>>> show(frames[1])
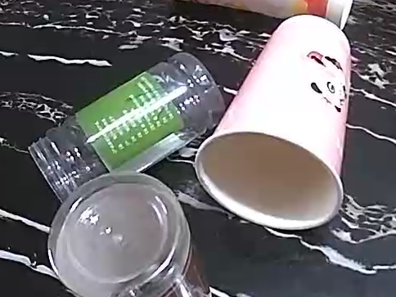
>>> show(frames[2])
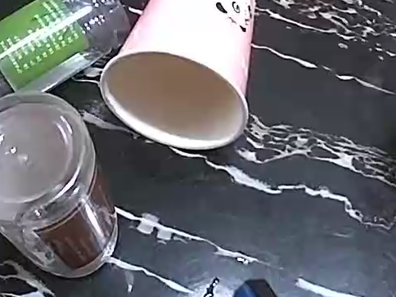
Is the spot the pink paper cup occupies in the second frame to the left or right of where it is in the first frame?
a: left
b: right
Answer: a
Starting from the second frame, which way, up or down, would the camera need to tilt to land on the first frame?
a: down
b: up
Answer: b
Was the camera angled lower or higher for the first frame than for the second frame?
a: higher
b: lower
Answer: a
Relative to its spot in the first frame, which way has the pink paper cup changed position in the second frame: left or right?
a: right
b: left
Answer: b
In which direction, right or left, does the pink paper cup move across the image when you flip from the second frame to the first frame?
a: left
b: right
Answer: b
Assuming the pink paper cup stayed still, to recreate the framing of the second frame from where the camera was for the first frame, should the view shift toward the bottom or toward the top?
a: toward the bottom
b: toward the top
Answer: a
